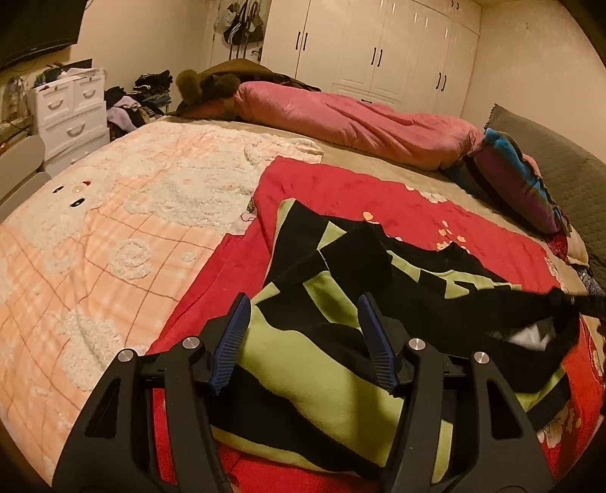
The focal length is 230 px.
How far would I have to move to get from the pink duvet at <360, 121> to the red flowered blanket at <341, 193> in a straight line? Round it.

As the crow flies, the pink duvet at <360, 121> to the red flowered blanket at <341, 193> is 44 cm.

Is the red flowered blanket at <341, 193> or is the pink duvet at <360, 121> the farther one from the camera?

Of the red flowered blanket at <341, 193> and the pink duvet at <360, 121>, the one with the larger depth is the pink duvet.

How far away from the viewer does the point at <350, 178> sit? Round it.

From where the picture was taken, the point at <350, 178> is about 44 cm away.

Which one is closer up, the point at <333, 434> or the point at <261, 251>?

When the point at <333, 434> and the point at <261, 251> are compared by distance to the camera, the closer is the point at <333, 434>.

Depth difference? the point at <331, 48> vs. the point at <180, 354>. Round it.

The distance from the camera to the point at <331, 48> exceeds that to the point at <180, 354> by 171 cm.

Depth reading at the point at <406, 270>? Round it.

By my estimate, the point at <406, 270> is 25 cm from the camera.

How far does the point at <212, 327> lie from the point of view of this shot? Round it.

The point at <212, 327> has a depth from the camera of 9 cm.

